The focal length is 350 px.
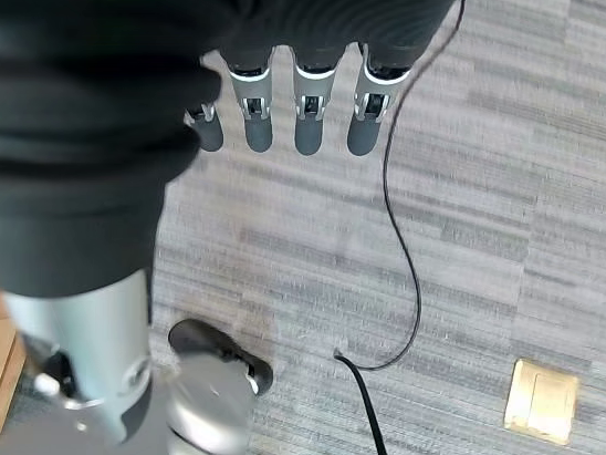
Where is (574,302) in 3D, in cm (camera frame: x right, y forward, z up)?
(44.8, 60.5, -12.5)

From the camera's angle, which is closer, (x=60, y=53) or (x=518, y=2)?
(x=60, y=53)

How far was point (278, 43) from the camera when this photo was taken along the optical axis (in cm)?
8.0

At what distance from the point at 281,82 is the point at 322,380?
1.663 ft

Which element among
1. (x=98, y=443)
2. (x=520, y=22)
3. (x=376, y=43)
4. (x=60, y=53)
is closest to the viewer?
(x=60, y=53)

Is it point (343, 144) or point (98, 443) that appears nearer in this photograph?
point (98, 443)

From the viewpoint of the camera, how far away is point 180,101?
59 mm

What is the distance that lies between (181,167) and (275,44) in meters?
0.037

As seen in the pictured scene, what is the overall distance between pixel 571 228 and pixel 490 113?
0.778ft

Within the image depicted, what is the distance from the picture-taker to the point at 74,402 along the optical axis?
6.7 centimetres

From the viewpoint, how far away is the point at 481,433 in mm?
570

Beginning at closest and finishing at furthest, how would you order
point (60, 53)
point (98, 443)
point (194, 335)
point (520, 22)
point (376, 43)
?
1. point (60, 53)
2. point (376, 43)
3. point (98, 443)
4. point (194, 335)
5. point (520, 22)

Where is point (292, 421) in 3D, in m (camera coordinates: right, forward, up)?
(-0.017, 0.554, -0.309)

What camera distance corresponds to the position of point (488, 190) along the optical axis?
2.023 feet

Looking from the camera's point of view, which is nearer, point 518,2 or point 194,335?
point 194,335

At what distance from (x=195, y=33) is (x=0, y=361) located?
63.8 centimetres

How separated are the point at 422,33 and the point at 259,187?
20.12 inches

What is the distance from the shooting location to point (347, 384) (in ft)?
1.860

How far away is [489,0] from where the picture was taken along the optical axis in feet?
2.137

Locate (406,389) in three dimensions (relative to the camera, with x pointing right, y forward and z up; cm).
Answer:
(16.6, 57.2, -26.1)

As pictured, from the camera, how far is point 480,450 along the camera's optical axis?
566 mm

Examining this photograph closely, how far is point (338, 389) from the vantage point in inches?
22.24

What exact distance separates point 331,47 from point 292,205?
19.98 inches
